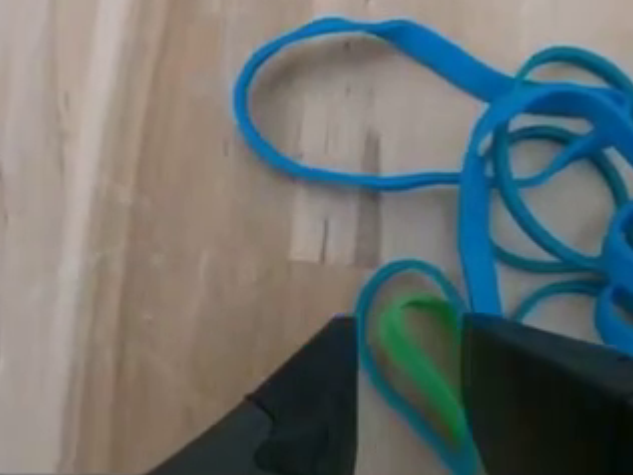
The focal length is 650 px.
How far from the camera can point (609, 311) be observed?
117 mm

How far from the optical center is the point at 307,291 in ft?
0.41

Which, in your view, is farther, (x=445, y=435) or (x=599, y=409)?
(x=445, y=435)

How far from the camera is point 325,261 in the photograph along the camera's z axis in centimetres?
12.6

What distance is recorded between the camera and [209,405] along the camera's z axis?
4.83 inches

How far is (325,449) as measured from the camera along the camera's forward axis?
0.07 m

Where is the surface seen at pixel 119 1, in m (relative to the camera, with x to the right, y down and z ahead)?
(-0.040, -0.049, 0.134)

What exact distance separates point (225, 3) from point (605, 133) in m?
0.08

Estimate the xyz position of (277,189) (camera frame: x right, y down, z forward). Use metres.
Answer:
(-0.007, -0.009, 0.128)

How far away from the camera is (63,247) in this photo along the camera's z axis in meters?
0.13

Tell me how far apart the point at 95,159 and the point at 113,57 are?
2.1cm

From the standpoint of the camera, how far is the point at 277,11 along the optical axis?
134 millimetres

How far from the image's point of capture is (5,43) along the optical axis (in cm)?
13.3

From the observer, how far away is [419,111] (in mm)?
130

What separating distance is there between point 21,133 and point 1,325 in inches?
1.48

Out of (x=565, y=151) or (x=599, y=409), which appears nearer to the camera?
(x=599, y=409)

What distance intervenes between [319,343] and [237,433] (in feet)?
0.09

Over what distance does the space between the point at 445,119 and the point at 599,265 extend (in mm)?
41

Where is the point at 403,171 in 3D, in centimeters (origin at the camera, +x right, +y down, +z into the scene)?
(1.8, -1.3, 12.9)

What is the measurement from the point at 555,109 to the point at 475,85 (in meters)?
0.02

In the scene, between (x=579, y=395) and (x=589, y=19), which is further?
(x=589, y=19)
